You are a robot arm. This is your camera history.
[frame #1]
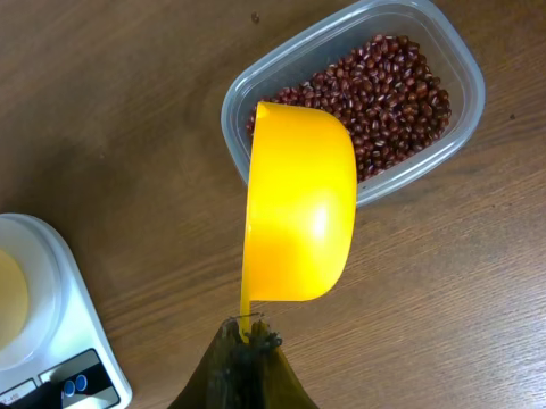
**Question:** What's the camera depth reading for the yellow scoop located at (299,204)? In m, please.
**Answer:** 0.096

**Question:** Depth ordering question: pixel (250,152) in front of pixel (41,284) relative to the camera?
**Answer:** yes

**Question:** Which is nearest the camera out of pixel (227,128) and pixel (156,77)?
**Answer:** pixel (227,128)

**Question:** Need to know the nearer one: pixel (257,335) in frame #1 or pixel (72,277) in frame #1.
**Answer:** pixel (257,335) in frame #1

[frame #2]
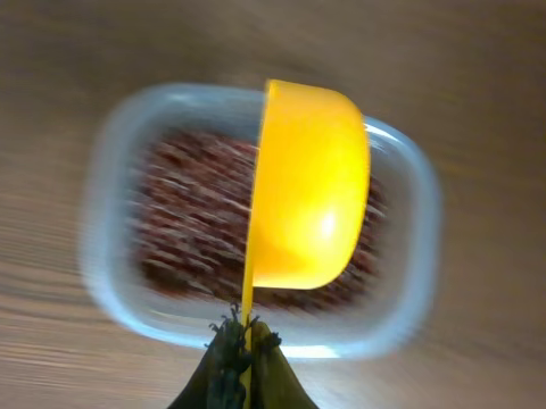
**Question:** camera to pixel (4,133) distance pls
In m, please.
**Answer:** 0.214

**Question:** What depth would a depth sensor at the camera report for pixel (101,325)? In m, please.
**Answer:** 0.221

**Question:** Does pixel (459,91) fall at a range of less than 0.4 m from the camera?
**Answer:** yes

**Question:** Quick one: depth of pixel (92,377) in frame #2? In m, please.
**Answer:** 0.218

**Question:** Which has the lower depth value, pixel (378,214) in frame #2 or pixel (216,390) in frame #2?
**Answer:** pixel (216,390) in frame #2

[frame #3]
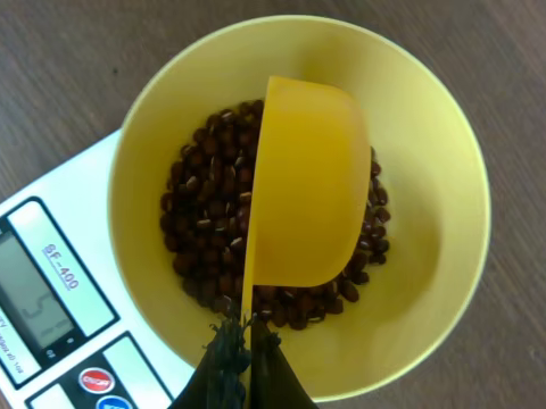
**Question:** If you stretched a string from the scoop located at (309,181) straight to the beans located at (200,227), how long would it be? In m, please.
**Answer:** 0.055

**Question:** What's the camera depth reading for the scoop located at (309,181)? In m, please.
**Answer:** 0.112

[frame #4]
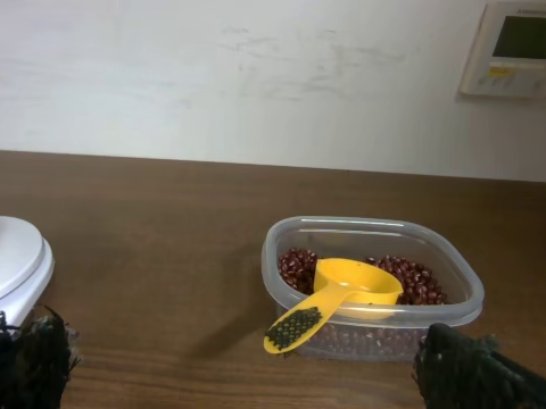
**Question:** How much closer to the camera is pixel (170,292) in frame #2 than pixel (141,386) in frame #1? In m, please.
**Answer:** 0.141

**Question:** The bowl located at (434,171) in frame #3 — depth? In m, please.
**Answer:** 0.138

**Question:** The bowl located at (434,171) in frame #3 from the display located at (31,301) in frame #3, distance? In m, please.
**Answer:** 0.176

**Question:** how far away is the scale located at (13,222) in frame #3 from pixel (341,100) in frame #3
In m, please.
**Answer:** 0.150

